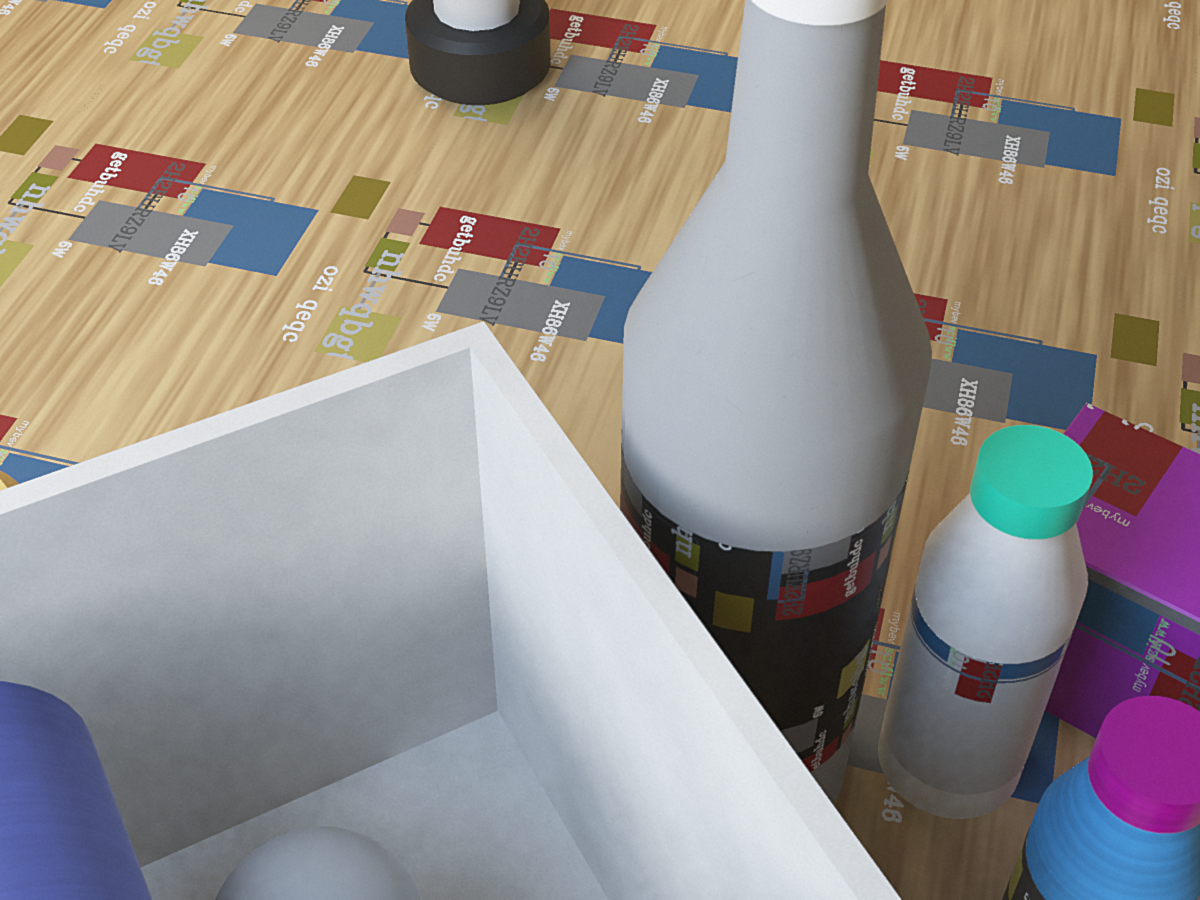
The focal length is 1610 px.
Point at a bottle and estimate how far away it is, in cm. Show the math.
Pixel: (988, 626)
Opposite edges: (911, 601), (1068, 641)
Span in pixels = sqrt((1068 - 911)**2 + (641 - 601)**2) = 162 px
Real span ~ 4.5 cm
Distance = focal length * real span / span in pixels = 1610 * 4.5 / 162 = 44.7 cm
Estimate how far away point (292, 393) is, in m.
0.407
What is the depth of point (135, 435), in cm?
63.2
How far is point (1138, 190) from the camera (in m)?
0.740
